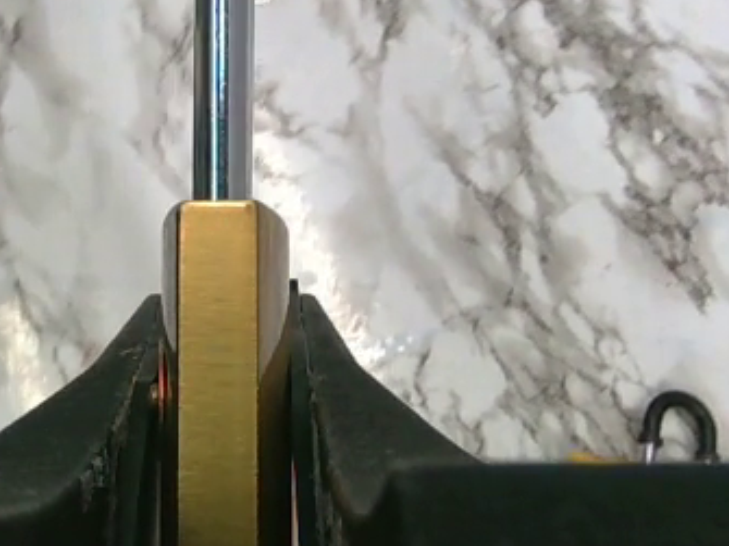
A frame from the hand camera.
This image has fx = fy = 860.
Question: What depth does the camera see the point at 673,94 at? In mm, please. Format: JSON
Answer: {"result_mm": 457}

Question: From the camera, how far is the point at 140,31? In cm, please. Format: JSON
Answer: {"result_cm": 45.1}

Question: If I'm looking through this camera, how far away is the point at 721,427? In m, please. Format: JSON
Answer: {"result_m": 0.414}

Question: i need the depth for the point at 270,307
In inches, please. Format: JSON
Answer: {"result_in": 3.7}

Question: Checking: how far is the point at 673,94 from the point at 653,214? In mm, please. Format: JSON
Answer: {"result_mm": 68}

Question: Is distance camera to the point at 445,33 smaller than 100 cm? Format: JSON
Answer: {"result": true}

